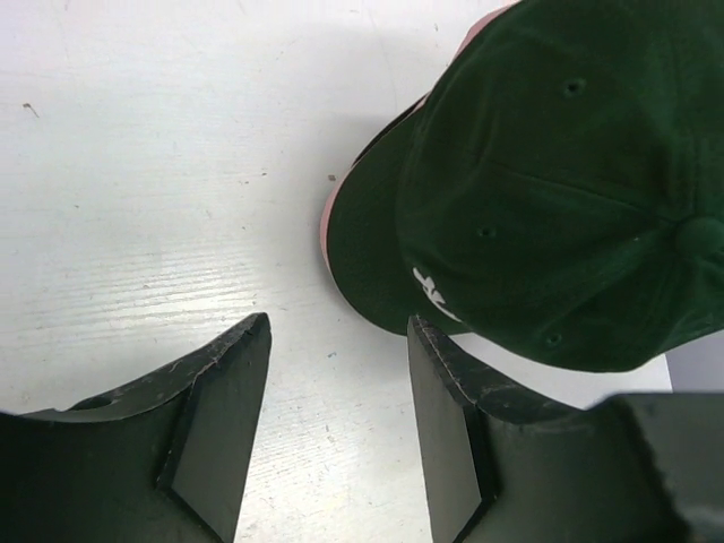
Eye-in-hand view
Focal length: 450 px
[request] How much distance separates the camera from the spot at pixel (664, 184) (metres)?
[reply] Approximately 0.150 meters.
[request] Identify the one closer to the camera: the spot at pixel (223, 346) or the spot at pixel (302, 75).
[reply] The spot at pixel (223, 346).
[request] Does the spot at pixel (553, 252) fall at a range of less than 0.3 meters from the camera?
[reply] Yep.
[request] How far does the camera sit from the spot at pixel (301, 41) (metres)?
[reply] Approximately 0.366 meters.
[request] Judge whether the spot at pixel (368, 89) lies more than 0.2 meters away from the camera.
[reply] Yep.
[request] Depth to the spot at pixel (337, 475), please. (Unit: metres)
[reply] Approximately 0.333 meters.
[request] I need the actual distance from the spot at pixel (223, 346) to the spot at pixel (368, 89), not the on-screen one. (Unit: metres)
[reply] Approximately 0.333 meters.
